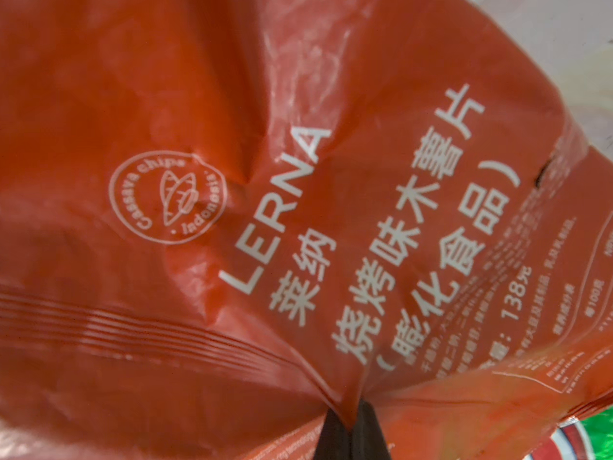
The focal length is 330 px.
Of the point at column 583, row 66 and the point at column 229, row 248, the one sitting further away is the point at column 583, row 66.
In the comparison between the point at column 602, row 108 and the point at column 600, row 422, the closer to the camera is the point at column 600, row 422.
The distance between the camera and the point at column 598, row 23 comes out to 24.4 centimetres.
